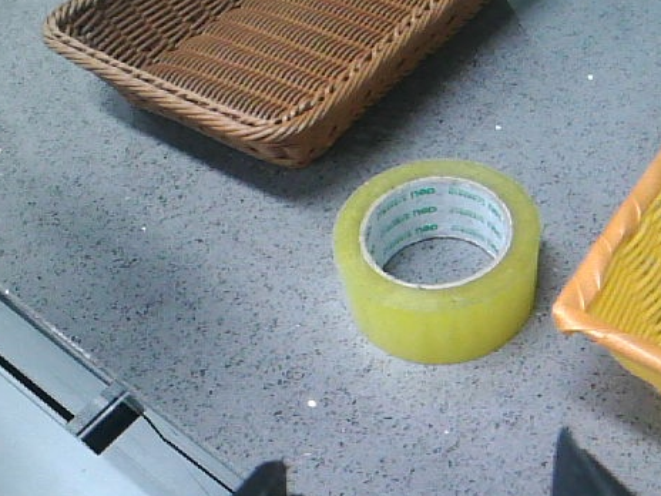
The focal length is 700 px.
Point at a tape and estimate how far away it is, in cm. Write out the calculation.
Location: (416, 203)
Edge pixels: (437, 160), (437, 362)
Apparent size = 362 - 160 = 202 px
True size ≈ 11.8 cm
Depth = focal length × true size / apparent size = 700 × 11.8 / 202 = 40.9 cm
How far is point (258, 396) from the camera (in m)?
0.376
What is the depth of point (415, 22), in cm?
45.7
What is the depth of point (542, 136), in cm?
48.1
